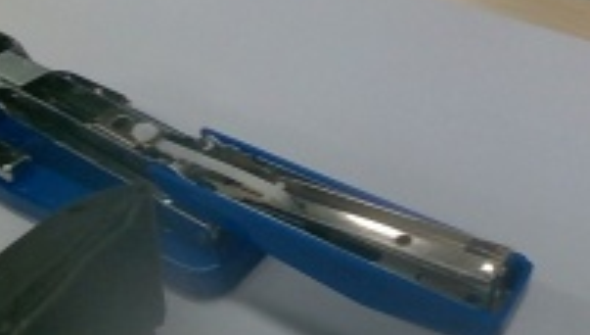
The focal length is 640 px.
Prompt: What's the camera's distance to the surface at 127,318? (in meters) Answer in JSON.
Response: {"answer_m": 0.085}

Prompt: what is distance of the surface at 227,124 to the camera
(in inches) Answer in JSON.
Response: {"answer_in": 10.6}

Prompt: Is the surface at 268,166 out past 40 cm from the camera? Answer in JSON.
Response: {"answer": false}

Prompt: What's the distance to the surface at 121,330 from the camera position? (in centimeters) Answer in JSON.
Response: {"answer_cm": 8.3}

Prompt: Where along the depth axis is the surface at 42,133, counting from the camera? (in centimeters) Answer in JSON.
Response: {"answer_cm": 23.0}

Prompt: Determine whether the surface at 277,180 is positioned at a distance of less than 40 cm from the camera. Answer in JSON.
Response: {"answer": true}

